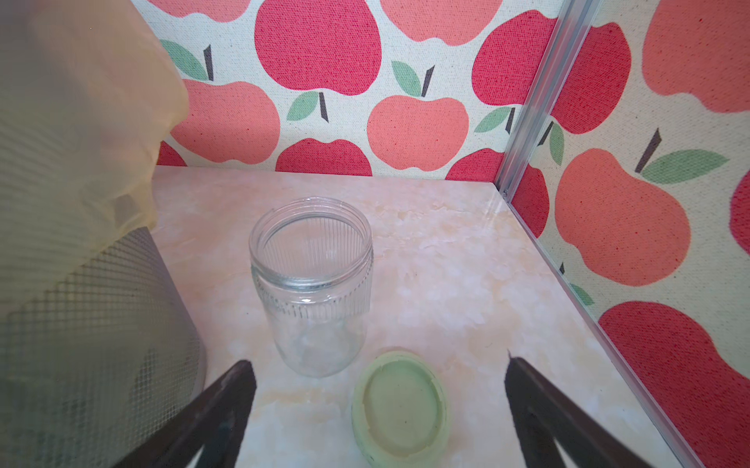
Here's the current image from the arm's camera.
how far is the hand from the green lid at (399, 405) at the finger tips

15.1 cm

